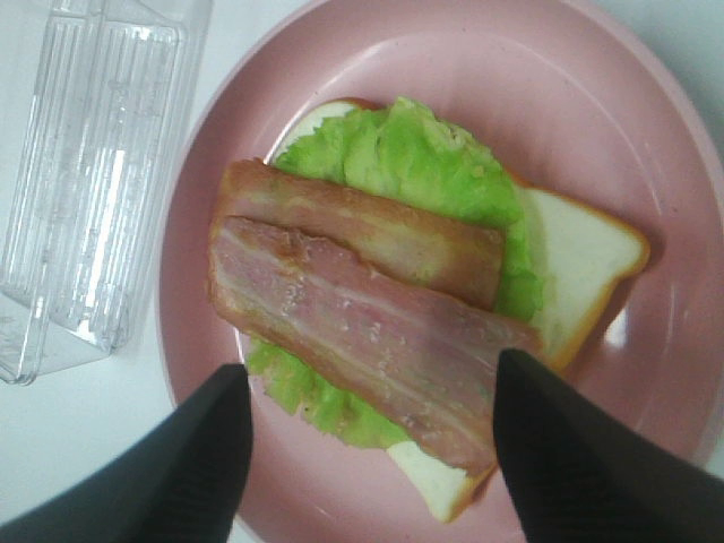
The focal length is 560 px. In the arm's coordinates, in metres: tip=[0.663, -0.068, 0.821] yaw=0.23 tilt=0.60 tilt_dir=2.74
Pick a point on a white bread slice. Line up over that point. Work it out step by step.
White bread slice: at (577, 253)
Going straight down, the gripper lands at: (445, 353)
Offset right in the picture ≈ 0.034 m
Offset up in the picture ≈ 0.030 m
Picture right, in the arm's axes = (cos(yaw), sin(yaw)) = (cos(0.23), sin(0.23)) = (0.974, 0.228)
Picture up, in the arm's axes = (-sin(yaw), cos(yaw)) = (-0.228, 0.974)
Move = offset right × picture right + offset up × picture up = 0.034 × (0.974, 0.228) + 0.030 × (-0.228, 0.974) = (0.026, 0.037) m
Target = tip + move = (0.663, -0.068) + (0.026, 0.037) = (0.689, -0.031) m
Length of the move = √(0.026² + 0.037²) = 0.045 m
Lined up to begin with (within 0.02 m)? 0.045 ≥ 0.02, so no
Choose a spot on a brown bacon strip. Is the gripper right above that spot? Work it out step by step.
Brown bacon strip: at (373, 222)
Going straight down, the gripper lands at: (445, 353)
Offset right in the picture ≈ -0.030 m
Offset up in the picture ≈ 0.040 m
Picture right, in the arm's axes = (cos(yaw), sin(yaw)) = (cos(0.23), sin(0.23)) = (0.974, 0.228)
Picture up, in the arm's axes = (-sin(yaw), cos(yaw)) = (-0.228, 0.974)
Move = offset right × picture right + offset up × picture up = -0.030 × (0.974, 0.228) + 0.040 × (-0.228, 0.974) = (-0.038, 0.032) m
Target = tip + move = (0.663, -0.068) + (-0.038, 0.032) = (0.625, -0.036) m
Length of the move = √((-0.038)² + 0.032²) = 0.050 m
Lined up (within 0.02 m)? 0.050 ≥ 0.02, so no
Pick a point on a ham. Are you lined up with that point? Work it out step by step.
Ham: at (373, 327)
Going straight down, the gripper lands at: (445, 353)
Offset right in the picture ≈ -0.026 m
Offset up in the picture ≈ 0.005 m
Picture right, in the arm's axes = (cos(yaw), sin(yaw)) = (cos(0.23), sin(0.23)) = (0.974, 0.228)
Picture up, in the arm's axes = (-sin(yaw), cos(yaw)) = (-0.228, 0.974)
Move = offset right × picture right + offset up × picture up = -0.026 × (0.974, 0.228) + 0.005 × (-0.228, 0.974) = (-0.026, -0.001) m
Target = tip + move = (0.663, -0.068) + (-0.026, -0.001) = (0.637, -0.069) m
Length of the move = √((-0.026)² + (-0.001)²) = 0.026 m
Lined up (within 0.02 m)? 0.026 ≥ 0.02, so no
